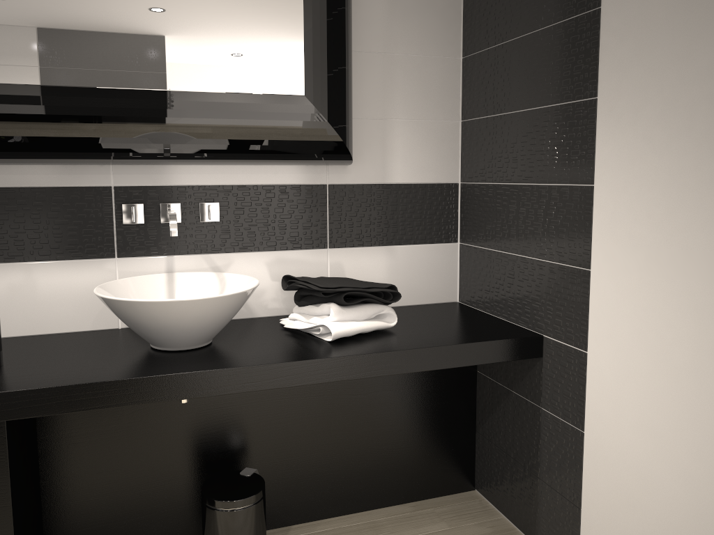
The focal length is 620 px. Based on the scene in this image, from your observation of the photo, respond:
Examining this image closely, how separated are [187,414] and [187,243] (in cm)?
67

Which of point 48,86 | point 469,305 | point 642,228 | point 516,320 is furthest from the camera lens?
point 469,305

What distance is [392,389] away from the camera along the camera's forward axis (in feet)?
8.68

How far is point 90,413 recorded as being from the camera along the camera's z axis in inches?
88.6

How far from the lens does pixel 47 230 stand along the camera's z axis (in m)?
2.31

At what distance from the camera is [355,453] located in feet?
8.60

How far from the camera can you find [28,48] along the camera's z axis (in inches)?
78.6

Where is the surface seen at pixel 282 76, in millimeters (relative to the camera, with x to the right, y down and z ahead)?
(-276, -627, 2274)

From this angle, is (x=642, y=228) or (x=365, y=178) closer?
(x=642, y=228)

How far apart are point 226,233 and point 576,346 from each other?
1404 mm

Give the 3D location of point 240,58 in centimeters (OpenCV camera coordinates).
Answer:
(-42, -68, 222)

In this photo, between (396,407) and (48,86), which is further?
(396,407)

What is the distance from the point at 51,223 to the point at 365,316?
1.23m

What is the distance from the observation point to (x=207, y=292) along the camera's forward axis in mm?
2394

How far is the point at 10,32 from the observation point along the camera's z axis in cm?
197

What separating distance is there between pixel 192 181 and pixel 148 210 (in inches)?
7.9

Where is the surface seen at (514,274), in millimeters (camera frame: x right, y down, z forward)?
(629, 110, 2460)

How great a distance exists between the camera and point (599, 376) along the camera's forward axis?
6.66 feet

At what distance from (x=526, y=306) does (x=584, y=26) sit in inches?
40.3

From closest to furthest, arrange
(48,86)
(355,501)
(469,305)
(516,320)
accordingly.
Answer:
1. (48,86)
2. (516,320)
3. (355,501)
4. (469,305)

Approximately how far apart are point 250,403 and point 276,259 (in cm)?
60

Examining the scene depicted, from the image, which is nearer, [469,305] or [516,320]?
[516,320]

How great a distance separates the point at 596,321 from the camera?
6.66 ft
